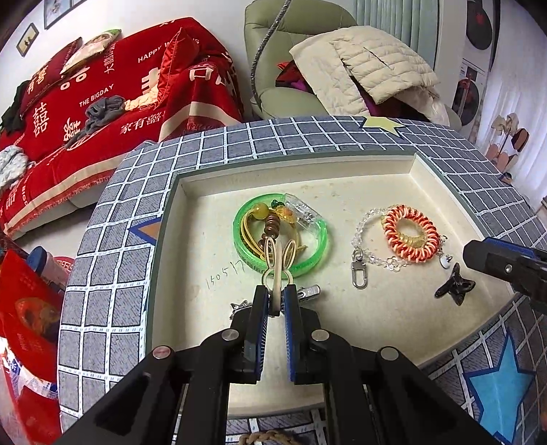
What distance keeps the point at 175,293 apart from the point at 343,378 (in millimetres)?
138

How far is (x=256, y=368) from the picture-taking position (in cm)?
6.5

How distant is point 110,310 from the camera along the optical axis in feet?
0.484

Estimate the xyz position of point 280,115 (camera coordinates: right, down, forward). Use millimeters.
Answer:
(20, -311, 593)

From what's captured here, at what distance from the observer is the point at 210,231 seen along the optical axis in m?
0.200

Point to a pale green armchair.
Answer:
(305, 16)

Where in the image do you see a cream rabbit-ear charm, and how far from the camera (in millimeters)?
(277,273), 135 millimeters

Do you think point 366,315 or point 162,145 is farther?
point 162,145

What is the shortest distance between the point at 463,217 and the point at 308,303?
18.9 centimetres

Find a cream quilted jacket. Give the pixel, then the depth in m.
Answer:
[369,64], 0.486 m

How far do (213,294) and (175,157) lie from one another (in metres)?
0.239

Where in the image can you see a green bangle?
(280, 237)

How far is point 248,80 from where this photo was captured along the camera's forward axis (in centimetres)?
130.7

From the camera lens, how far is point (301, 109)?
0.581m

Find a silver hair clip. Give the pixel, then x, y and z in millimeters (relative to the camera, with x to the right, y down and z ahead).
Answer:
[308,292], at (24, 47, 145)

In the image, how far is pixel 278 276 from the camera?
13.3cm

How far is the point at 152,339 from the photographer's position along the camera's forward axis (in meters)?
0.107

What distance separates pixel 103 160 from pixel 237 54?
1.082m

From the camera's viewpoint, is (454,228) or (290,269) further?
(454,228)

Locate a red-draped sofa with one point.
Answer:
[105,100]

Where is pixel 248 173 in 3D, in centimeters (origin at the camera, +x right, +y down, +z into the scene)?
(-2.6, -5.1, 22.6)

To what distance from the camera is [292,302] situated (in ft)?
0.324

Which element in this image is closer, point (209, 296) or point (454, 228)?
point (209, 296)
